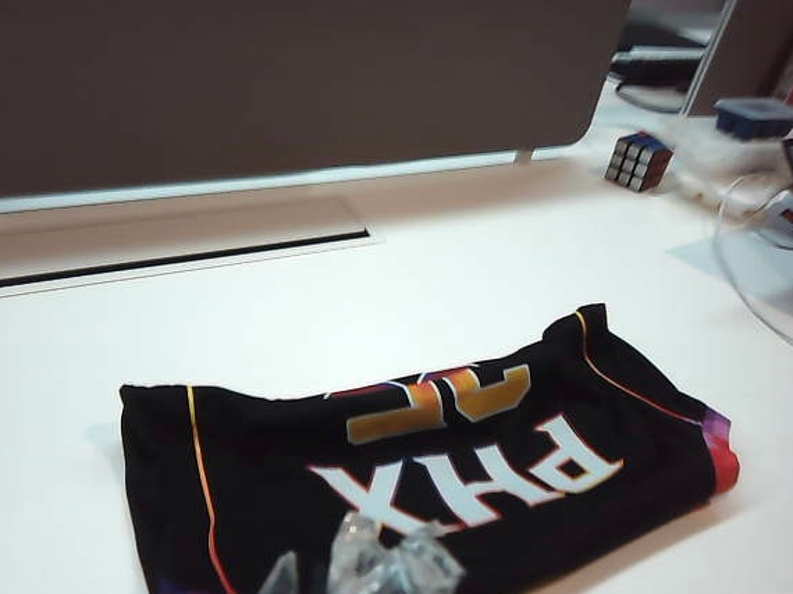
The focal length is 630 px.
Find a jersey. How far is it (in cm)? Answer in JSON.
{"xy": [546, 452], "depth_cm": 47.0}
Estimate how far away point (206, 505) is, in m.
0.395
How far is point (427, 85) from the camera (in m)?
0.755
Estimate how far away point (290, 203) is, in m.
0.746
